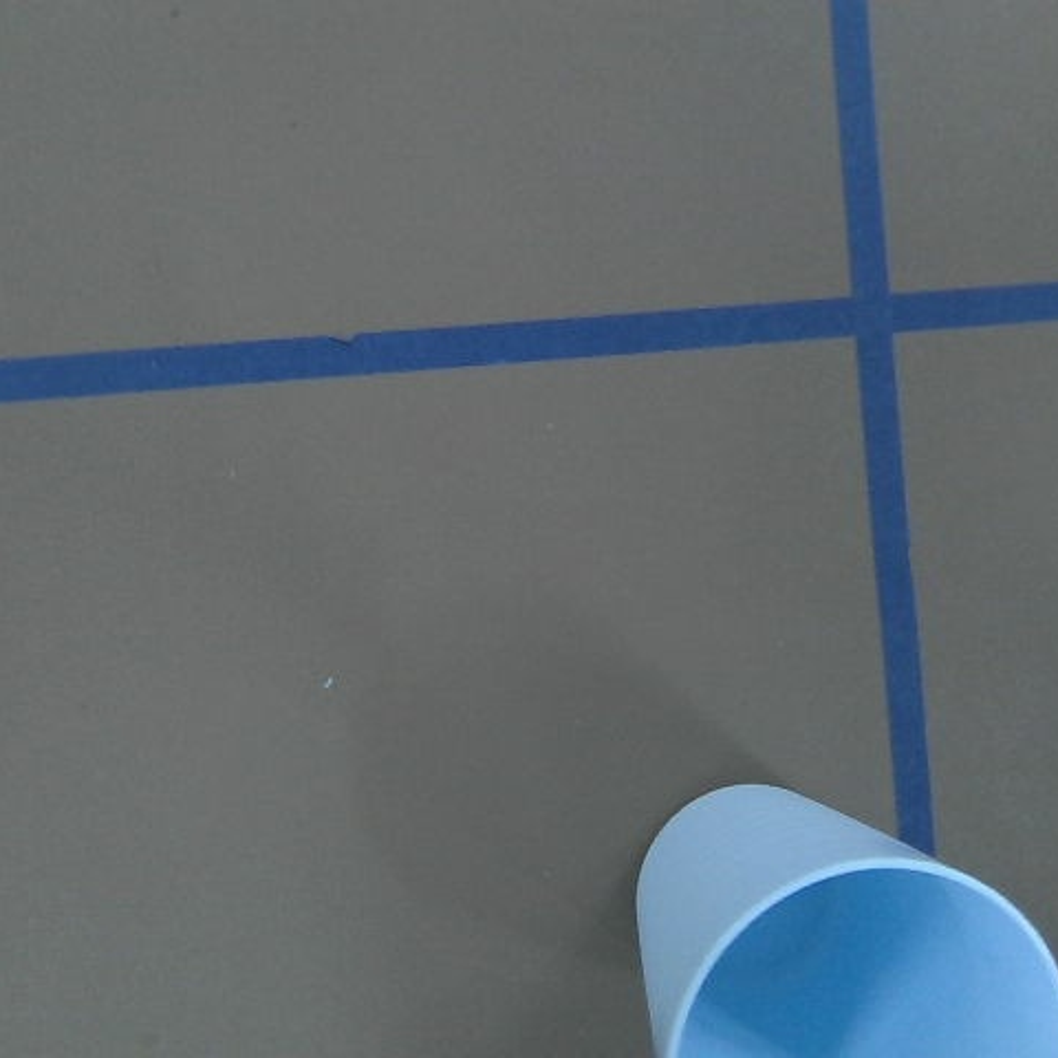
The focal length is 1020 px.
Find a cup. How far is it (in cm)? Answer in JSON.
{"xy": [781, 887], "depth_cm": 18.1}
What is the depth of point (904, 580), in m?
0.268
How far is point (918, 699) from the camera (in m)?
0.270
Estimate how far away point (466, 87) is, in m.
0.247
